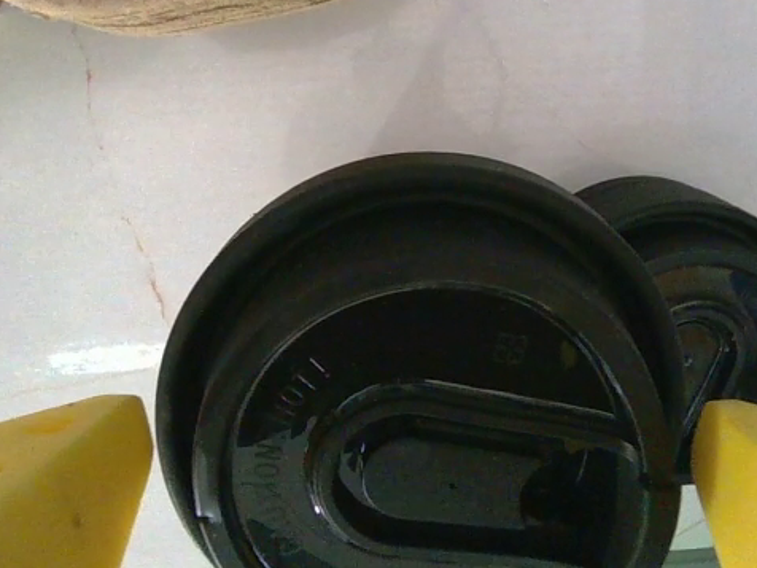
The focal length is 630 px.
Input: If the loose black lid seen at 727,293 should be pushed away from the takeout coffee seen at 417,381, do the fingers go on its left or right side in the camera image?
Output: left
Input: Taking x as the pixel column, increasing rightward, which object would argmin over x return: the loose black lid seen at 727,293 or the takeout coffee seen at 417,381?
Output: the takeout coffee
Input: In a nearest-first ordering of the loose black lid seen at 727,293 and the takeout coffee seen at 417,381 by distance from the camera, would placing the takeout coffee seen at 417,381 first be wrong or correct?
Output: correct
